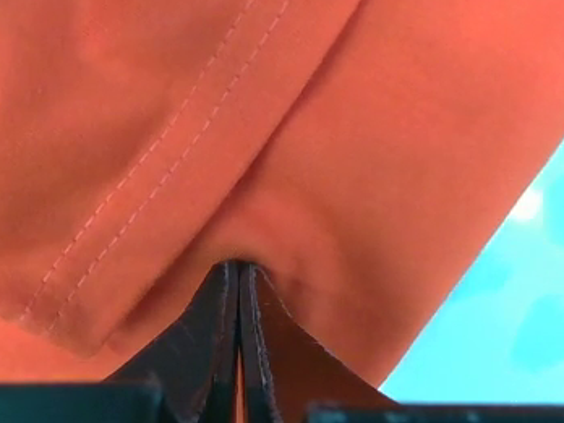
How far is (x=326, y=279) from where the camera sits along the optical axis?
0.472ft

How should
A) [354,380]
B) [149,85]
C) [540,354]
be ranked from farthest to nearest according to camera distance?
[540,354], [149,85], [354,380]

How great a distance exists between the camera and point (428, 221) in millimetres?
139

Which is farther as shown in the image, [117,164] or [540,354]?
[540,354]

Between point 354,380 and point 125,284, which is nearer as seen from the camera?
point 354,380

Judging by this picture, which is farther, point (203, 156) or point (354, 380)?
point (203, 156)

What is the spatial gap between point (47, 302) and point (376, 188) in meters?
0.07

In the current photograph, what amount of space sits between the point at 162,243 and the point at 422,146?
2.29 inches

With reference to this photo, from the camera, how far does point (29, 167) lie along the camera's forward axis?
0.12 meters

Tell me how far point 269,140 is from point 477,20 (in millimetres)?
48

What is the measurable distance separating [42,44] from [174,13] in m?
0.03

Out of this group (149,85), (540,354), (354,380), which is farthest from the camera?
(540,354)

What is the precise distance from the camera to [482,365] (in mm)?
159

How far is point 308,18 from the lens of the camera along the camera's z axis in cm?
12.4

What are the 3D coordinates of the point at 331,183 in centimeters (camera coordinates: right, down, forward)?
(1.0, -0.6, 13.8)

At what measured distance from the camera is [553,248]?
0.15 meters

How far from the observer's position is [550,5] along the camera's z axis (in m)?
0.13

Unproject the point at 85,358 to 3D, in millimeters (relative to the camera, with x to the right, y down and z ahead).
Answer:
(-45, 33, 142)

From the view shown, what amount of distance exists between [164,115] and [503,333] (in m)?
0.10

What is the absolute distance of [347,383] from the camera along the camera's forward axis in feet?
0.27

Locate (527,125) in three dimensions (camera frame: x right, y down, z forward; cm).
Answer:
(5.1, -1.8, 13.4)

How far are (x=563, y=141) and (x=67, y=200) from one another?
0.339ft

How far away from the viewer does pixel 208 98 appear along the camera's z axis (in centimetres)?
12.7
